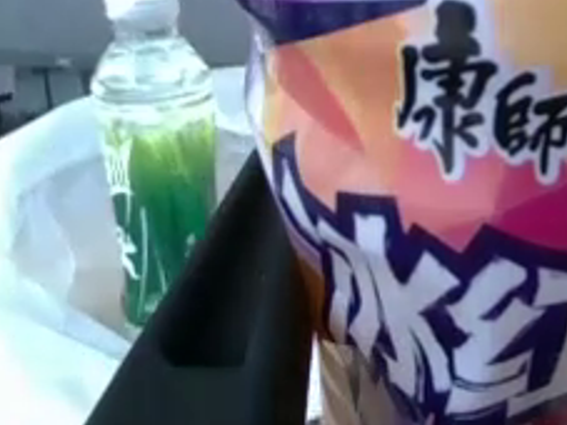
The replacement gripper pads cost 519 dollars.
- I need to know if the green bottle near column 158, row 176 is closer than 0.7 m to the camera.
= yes
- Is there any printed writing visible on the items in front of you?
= Yes, there is printed writing on them.
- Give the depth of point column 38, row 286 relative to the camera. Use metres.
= 0.529
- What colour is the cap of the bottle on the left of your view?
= White.
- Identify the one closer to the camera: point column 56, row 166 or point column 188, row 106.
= point column 188, row 106
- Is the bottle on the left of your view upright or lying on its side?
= It is standing upright.
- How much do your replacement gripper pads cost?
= They cost 519 dollars.
